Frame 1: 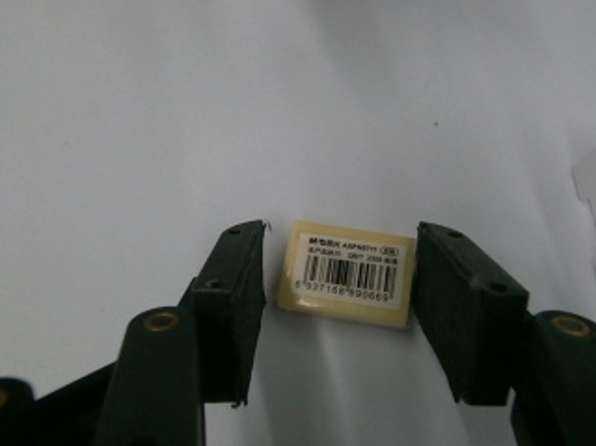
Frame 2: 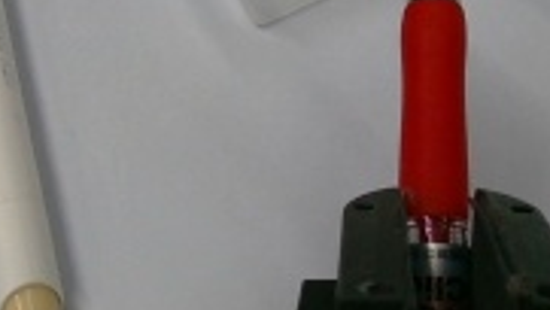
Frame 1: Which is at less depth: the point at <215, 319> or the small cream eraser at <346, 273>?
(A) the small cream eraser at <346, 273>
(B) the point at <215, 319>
B
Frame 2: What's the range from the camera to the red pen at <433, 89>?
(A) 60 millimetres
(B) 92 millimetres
B
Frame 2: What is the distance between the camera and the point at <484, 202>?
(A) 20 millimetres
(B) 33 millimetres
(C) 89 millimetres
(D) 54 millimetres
C
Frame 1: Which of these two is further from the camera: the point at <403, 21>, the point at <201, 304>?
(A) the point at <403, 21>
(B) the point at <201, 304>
A
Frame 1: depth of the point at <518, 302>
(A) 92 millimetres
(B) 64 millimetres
B
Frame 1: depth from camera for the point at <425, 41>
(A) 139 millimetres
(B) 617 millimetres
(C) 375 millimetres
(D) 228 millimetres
A
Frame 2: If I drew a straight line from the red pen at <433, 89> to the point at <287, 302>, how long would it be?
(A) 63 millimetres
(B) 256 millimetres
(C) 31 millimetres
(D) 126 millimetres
A
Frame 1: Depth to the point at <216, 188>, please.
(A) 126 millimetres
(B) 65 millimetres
A
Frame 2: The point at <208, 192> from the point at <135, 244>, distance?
19 millimetres
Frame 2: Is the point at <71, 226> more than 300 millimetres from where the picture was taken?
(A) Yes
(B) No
B
